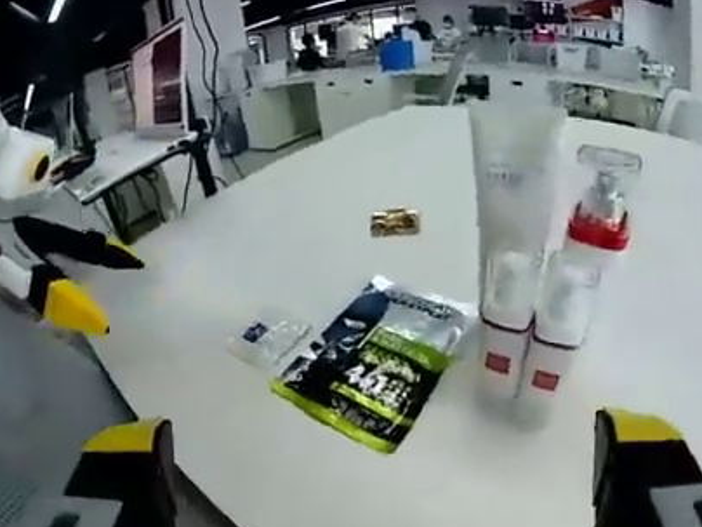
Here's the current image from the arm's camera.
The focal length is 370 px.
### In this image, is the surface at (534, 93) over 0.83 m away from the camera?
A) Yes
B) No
A

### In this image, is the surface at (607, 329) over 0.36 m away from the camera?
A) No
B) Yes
A

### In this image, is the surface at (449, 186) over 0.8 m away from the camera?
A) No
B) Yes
A

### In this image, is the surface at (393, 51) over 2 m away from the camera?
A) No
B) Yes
B

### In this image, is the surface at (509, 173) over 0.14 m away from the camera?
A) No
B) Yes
B

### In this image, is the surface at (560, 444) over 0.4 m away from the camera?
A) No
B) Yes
A

